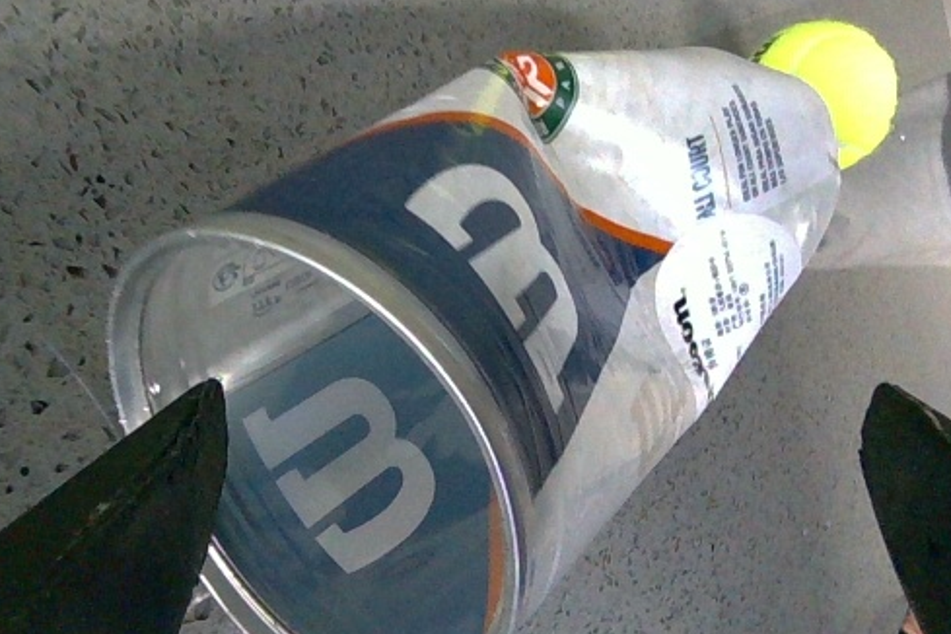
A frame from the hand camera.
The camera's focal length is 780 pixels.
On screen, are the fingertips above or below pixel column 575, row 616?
above

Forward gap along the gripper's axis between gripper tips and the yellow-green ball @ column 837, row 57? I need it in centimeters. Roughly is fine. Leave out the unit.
24

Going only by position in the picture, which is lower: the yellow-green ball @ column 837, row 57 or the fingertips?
the fingertips

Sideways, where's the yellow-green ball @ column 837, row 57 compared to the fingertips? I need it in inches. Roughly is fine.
right 6

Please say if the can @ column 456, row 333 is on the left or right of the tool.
left

